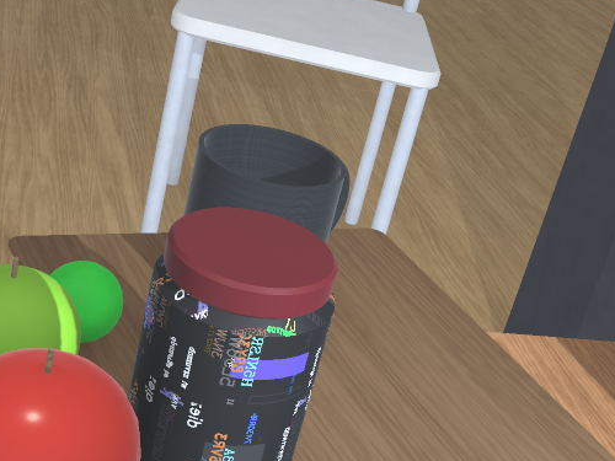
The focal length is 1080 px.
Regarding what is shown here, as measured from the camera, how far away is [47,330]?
0.487 m

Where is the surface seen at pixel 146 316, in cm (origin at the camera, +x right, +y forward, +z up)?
(-6.9, 46.9, -3.7)

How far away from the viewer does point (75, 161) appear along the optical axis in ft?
7.235

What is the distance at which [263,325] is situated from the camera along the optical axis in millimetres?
442

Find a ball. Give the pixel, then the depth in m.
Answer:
(91, 296), 0.550 m

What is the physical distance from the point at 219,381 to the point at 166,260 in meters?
0.056

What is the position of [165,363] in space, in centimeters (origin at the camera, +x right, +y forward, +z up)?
(-6.0, 45.7, -5.6)

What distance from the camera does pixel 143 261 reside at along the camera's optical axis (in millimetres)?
667

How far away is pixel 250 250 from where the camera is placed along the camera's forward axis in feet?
1.514

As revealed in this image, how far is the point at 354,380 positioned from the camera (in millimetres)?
602

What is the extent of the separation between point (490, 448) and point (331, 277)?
17.2 centimetres

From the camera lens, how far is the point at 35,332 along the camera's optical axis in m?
0.483

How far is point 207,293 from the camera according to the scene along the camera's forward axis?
43.9cm
